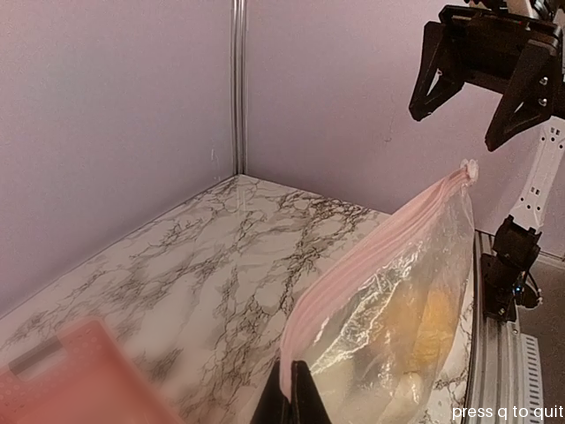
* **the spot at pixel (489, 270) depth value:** 0.488 metres
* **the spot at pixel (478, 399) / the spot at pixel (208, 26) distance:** 0.959 metres
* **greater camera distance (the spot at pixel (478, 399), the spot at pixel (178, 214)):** The spot at pixel (178, 214)
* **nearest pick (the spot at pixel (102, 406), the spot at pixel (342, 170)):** The spot at pixel (102, 406)
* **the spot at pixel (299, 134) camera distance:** 0.806 metres
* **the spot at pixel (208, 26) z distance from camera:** 0.660 metres
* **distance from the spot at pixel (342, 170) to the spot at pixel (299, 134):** 0.155 metres
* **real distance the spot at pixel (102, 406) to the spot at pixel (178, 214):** 0.492 metres
